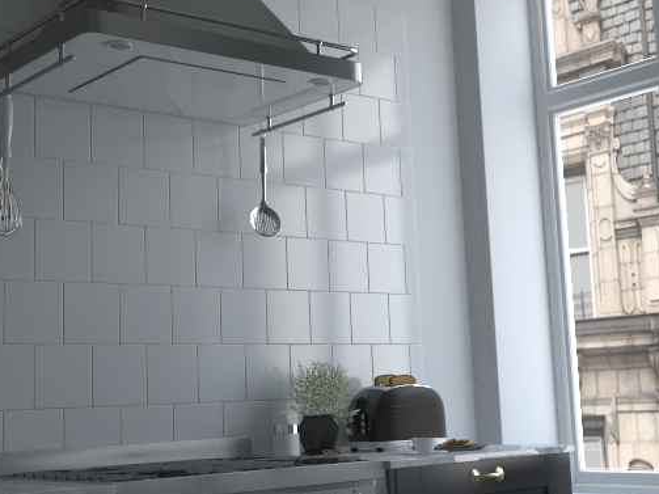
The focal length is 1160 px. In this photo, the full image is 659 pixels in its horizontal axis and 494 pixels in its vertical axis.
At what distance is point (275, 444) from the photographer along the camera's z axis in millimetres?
3363

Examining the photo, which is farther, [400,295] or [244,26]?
[400,295]

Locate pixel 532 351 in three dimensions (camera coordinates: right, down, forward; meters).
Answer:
(0.72, 0.37, 4.15)

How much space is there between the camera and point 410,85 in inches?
160

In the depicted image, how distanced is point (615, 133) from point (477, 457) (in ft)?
4.89

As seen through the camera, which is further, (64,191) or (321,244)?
(321,244)

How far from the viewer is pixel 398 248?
392 cm

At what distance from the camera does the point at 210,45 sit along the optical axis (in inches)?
111

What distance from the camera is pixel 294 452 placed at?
11.0 ft

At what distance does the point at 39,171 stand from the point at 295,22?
1.06 metres

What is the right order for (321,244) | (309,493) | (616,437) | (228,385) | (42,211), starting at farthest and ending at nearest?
1. (616,437)
2. (321,244)
3. (228,385)
4. (42,211)
5. (309,493)

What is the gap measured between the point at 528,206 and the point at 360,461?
1.63 metres

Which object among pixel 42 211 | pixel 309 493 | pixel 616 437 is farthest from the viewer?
pixel 616 437

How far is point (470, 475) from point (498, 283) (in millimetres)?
1091

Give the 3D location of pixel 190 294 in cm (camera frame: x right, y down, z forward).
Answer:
(-40, 14, 337)

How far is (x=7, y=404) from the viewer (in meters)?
2.99

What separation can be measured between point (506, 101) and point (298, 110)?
3.01 ft

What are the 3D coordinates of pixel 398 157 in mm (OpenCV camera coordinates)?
(238, -306, 3973)

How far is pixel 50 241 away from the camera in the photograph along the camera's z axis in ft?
10.2

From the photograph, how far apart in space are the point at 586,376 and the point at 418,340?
67 cm

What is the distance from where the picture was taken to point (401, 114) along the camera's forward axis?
13.2ft

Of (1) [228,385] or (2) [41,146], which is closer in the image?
(2) [41,146]

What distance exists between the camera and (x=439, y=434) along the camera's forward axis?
11.8 ft
